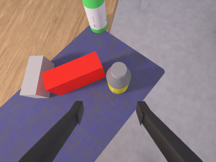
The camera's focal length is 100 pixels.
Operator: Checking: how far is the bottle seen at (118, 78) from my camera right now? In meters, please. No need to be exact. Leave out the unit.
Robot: 0.20
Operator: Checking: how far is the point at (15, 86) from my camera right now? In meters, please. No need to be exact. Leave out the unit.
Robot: 0.33
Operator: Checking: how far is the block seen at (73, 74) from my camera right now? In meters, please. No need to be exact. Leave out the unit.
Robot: 0.25
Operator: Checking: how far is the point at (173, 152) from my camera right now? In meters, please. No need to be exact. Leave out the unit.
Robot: 0.08
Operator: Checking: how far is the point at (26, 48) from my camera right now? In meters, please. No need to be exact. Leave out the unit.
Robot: 0.38
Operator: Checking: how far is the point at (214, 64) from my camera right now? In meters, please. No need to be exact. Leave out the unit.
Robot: 0.99
